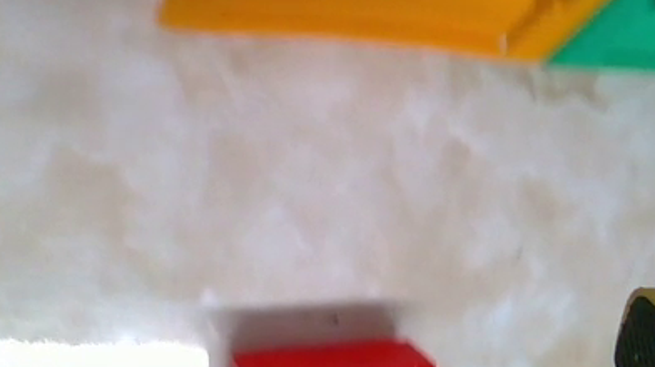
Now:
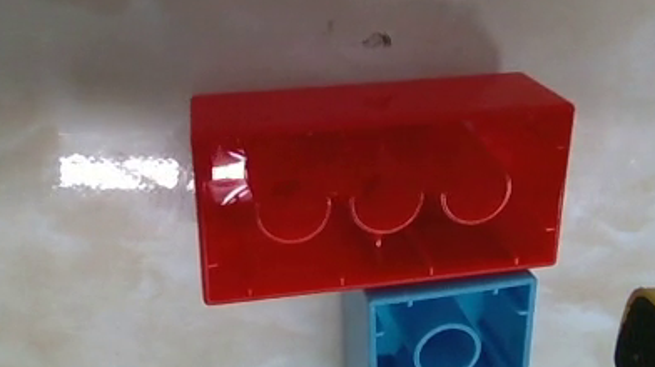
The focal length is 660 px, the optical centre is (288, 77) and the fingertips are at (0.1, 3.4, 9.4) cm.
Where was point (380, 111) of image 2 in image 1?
out of view
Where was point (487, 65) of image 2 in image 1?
[388, 334]
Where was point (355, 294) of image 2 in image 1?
out of view
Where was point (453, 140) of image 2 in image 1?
out of view
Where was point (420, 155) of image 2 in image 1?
out of view
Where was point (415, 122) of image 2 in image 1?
out of view
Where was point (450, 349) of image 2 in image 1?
out of view
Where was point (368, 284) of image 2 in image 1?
out of view
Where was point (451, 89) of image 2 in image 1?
[371, 351]
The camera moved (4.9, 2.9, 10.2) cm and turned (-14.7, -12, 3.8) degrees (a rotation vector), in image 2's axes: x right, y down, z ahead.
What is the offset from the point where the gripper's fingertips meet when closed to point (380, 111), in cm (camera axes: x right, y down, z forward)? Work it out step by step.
Same point in image 1: out of view, so can't triangulate
Depth by eye: about 11.3 cm
Right of the camera = (x - centre x) * depth / focal length = (380 - 288) * 11.3 / 660 = 1.6 cm
Down from the camera = (y - centre y) * depth / focal length = (111 - 77) * 11.3 / 660 = 0.6 cm
Offset = (right, down, depth) - fingertips = (1.6, 0.6, 11.3) - (0.1, 3.4, 9.4) = (1.5, -2.8, 1.9) cm
Would closing now pinch that exact spot? no
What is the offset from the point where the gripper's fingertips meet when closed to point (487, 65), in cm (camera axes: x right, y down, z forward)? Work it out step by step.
Same point in image 1: (388, 334)
Lens distortion: small
Corrected for the turn = (388, 334) rotated by (14.7, 12, -3.8) degrees = (537, 150)
Disparity in y = 150 - 65 = 85 px
Pixels from centre = 150 - 77 = 73 px
Depth = (focal length * move down - pixels from centre * move ahead) / disparity = (660 * 2.9 - 73 * 10.2) / 85 = (1914 - 744.6) / 85 = 1169.4 / 85 = 13.8 cm
Right of the camera = (x - centre x) * depth / focal length = (487 - 288) * 13.8 / 660 = 4.2 cm
Down from the camera = (y - centre y) * depth / focal length = (65 - 77) * 13.8 / 660 = -0.3 cm
Offset = (right, down, depth) - fingertips = (4.2, -0.3, 13.8) - (0.1, 3.4, 9.4) = (4.1, -3.7, 4.4) cm
Would closing now pinch that exact spot? no
